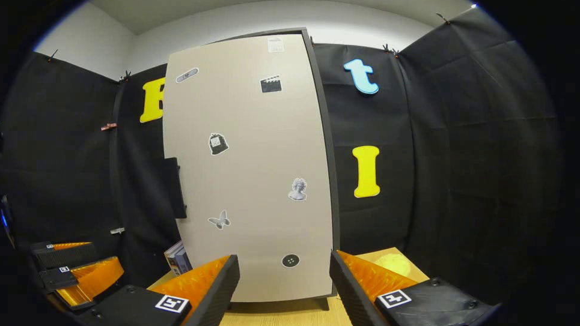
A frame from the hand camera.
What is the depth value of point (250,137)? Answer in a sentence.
In this image, the depth of point (250,137) is roughly 111 millimetres.
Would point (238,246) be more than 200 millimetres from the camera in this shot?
No.
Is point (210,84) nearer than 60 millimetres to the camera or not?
No.
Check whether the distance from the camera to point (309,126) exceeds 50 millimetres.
Yes.
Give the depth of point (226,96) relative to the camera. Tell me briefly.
Judging by eye, point (226,96) is 110 millimetres from the camera.
